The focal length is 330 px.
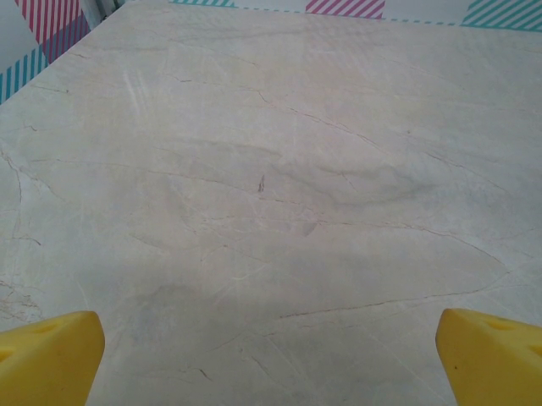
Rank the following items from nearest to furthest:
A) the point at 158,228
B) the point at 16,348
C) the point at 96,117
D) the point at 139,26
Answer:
the point at 16,348 < the point at 158,228 < the point at 96,117 < the point at 139,26

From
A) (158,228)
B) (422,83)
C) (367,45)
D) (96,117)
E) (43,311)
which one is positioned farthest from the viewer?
(367,45)

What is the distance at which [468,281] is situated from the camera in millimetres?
162

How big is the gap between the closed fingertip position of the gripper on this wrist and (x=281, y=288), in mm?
69

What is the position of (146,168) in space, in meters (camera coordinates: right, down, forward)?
(-0.077, -0.023, 0.214)

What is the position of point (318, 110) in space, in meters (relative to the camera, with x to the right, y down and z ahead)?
(0.039, -0.071, 0.252)

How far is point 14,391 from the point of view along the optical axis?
6.3 centimetres

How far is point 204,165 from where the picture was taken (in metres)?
0.215

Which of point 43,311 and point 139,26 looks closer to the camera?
point 43,311

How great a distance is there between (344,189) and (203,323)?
111mm

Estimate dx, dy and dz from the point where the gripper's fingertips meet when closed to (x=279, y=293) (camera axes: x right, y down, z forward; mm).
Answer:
(5, 8, 67)

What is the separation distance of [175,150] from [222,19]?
0.705ft

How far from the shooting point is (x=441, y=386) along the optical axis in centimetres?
13.3

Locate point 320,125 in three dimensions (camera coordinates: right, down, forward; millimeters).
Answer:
(39, -57, 241)

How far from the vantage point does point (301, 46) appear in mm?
318

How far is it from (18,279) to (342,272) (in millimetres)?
163

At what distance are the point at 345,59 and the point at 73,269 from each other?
27.2 cm

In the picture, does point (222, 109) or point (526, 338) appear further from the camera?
point (222, 109)

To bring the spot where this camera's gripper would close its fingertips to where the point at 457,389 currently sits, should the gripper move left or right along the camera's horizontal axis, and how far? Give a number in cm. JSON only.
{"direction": "right", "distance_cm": 4.9}

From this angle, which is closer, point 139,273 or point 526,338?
point 526,338

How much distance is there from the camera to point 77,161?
220mm

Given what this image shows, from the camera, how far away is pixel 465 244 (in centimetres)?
17.5

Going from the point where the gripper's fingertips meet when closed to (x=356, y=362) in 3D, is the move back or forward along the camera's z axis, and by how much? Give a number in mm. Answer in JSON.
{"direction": "forward", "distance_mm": 47}

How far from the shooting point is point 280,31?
339 millimetres

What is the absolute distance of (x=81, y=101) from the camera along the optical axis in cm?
26.4

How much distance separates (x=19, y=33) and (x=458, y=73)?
0.416 metres

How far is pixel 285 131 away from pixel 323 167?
0.043m
